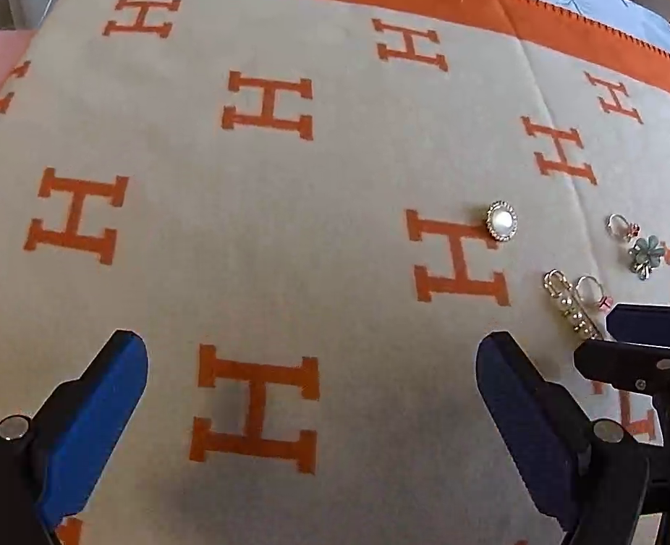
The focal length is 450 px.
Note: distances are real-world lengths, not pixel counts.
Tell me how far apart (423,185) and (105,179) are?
15.1 cm

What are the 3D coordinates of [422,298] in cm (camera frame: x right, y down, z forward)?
(3.7, 1.1, 18.6)

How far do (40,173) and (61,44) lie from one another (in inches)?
4.02

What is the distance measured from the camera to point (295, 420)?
159 millimetres

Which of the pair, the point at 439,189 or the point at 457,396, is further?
the point at 439,189

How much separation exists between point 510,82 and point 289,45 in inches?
5.70

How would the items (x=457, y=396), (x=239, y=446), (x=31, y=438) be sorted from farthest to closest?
(x=457, y=396) → (x=239, y=446) → (x=31, y=438)

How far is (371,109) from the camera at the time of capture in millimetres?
224

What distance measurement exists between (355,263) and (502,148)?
114mm

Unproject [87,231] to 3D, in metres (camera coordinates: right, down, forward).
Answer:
(-0.107, -0.016, 0.171)

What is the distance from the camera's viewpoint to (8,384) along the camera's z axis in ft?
0.459

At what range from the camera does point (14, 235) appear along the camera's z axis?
163 millimetres

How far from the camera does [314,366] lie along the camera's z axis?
0.550ft

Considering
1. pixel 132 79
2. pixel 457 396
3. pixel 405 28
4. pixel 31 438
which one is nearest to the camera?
pixel 31 438

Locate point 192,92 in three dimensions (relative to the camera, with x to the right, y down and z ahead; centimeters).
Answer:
(-7.4, -9.3, 21.0)

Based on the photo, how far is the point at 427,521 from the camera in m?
0.150

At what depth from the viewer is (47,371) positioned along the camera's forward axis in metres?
0.146

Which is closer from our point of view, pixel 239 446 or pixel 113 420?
pixel 113 420

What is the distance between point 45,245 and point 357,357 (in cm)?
14.1

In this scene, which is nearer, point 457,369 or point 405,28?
point 457,369

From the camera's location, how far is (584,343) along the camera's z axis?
0.560ft

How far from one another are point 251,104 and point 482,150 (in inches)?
4.96

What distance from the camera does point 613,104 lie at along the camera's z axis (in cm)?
27.2
